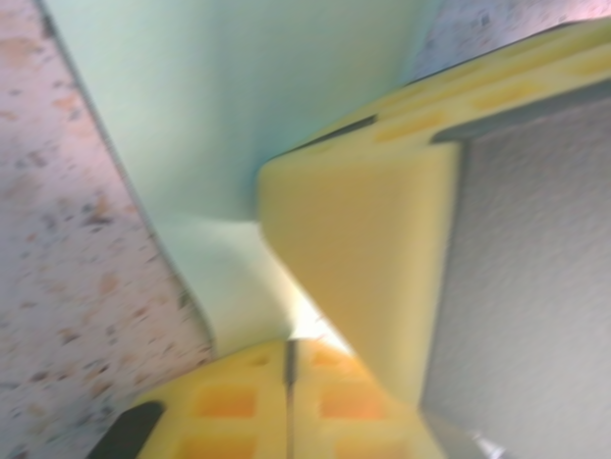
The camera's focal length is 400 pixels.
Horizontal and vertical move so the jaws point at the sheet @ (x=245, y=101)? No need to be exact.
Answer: 1 centimeter to the left / 6 centimeters up.
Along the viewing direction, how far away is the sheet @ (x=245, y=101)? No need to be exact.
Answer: 7 centimeters.
